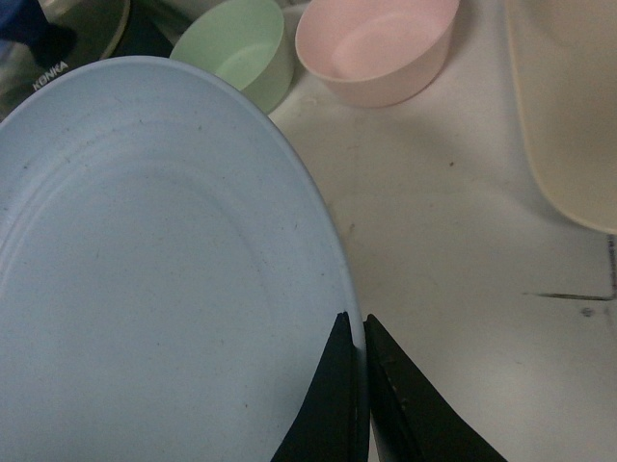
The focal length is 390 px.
Prompt: Find a green bowl. Give the pixel, then the depth in centimeters.
Response: (241, 48), 35.8 cm

Prompt: Give the pixel coordinates of a pink bowl.
Response: (375, 42)

